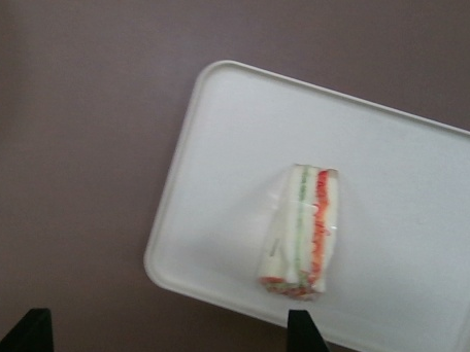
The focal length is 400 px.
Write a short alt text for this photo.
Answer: Wrapped sandwich on a white tray
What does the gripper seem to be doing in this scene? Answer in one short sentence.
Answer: It seems to be picking up or placing a wrapped food item.
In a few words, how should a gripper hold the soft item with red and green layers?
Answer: Gently by its sides, without squashing it
Where is the tray seen at (427, 202) left-right relative to the gripper fingers, and how far? Use centimetres. Just the number. Positive means right.
Answer: 25.7
What's the remaining forward stroke to the tray seen at (427, 202)? Use centimetres. Just the number.
Answer: 26.9
